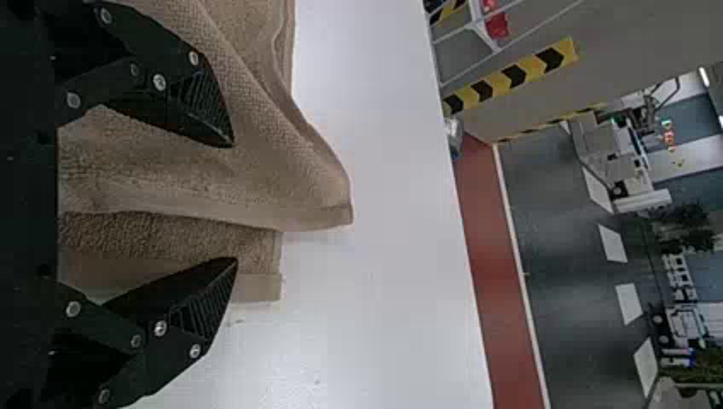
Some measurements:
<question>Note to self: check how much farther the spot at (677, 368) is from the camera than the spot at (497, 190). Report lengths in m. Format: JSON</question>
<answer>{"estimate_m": 3.47}</answer>
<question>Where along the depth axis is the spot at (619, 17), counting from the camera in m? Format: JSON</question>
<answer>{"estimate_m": 1.68}</answer>
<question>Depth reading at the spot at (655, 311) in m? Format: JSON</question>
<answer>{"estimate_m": 7.77}</answer>
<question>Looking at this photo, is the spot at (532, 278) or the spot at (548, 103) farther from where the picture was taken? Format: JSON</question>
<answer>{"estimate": "spot at (532, 278)"}</answer>
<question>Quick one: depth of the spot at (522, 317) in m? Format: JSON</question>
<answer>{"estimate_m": 2.57}</answer>
